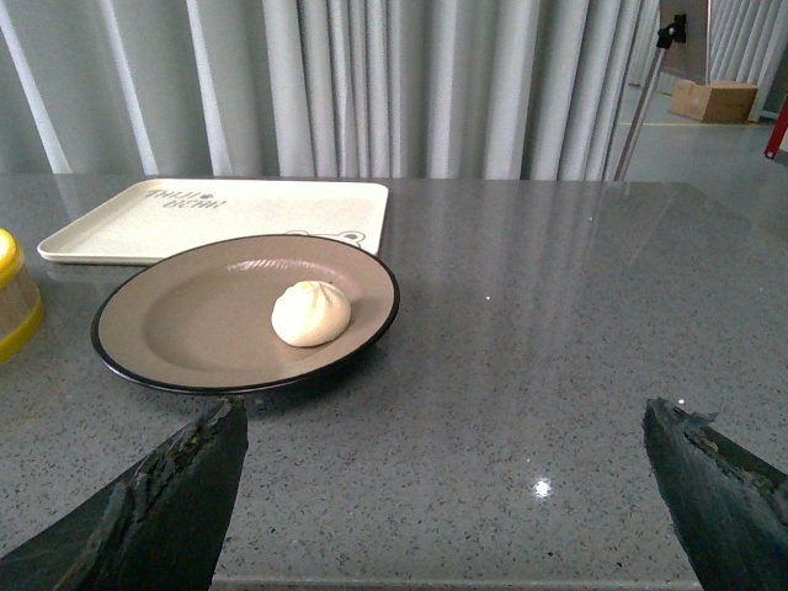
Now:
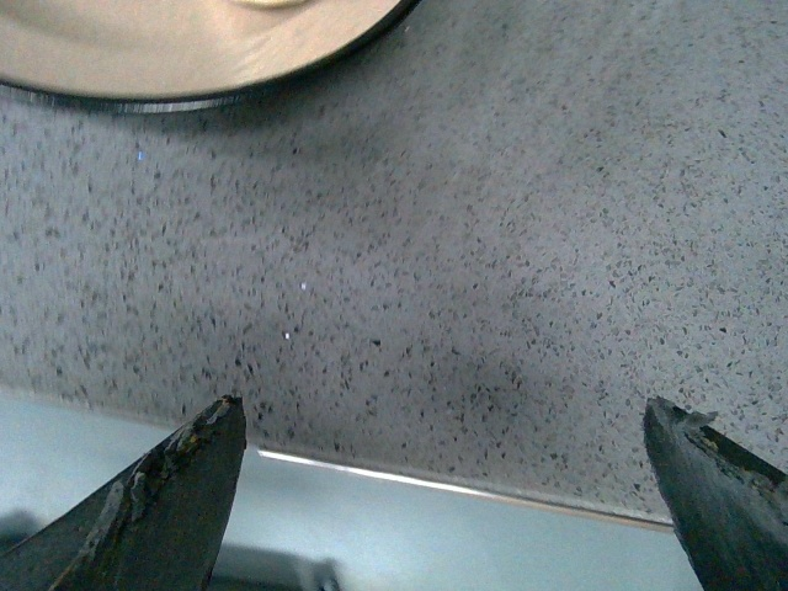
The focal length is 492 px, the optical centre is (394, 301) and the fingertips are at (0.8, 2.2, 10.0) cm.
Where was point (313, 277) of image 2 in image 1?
[360, 476]
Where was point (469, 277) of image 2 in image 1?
[458, 459]
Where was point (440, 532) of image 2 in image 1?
out of view
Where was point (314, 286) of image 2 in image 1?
[362, 481]
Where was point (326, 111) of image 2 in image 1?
[351, 392]
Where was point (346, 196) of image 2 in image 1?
[372, 431]
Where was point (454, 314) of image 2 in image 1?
[455, 481]
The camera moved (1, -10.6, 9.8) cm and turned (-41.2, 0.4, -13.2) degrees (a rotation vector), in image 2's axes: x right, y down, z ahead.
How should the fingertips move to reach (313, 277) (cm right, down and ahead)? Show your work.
Same point in image 1: (360, 476)
Lens distortion: small
Corrected for the turn = (360, 476) rotated by (41.2, -0.4, 13.2) degrees = (359, 96)
Parallax in y = 96 − 277 = -181 px
Pixels from centre = 96 − 301 = -205 px
Depth = (focal length × move down − pixels from centre × move ahead) / parallax = (492 × (-10.6) − (-205) × 9.8) / (-181) = (-5215.2 − (-2009)) / (-181) = -3206.2 / (-181) = 17.7 cm
Right of the camera = (x − centre x) × depth / focal length = (313 − 394) × 17.7 / 492 = -2.9 cm
Down from the camera = (y − centre y) × depth / focal length = (277 − 301) × 17.7 / 492 = -0.9 cm
Offset = (right, down, depth) − fingertips = (-2.9, -0.9, 17.7) − (0.8, 2.2, 10.0) = (-3.7, -3.1, 7.7) cm
Would closing now pinch that exact spot? no
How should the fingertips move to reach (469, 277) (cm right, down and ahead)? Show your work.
Same point in image 1: (458, 459)
Lens distortion: small
Corrected for the turn = (458, 459) rotated by (41.2, -0.4, 13.2) degrees = (460, 103)
Parallax in y = 103 − 277 = -174 px
Pixels from centre = 103 − 301 = -198 px
Depth = (focal length × move down − pixels from centre × move ahead) / parallax = (492 × (-10.6) − (-198) × 9.8) / (-174) = (-5215.2 − (-1940.4)) / (-174) = -3274.8 / (-174) = 18.8 cm
Right of the camera = (x − centre x) × depth / focal length = (469 − 394) × 18.8 / 492 = 2.9 cm
Down from the camera = (y − centre y) × depth / focal length = (277 − 301) × 18.8 / 492 = -0.9 cm
Offset = (right, down, depth) − fingertips = (2.9, -0.9, 18.8) − (0.8, 2.2, 10.0) = (2.1, -3.1, 8.8) cm
Would closing now pinch that exact spot? no
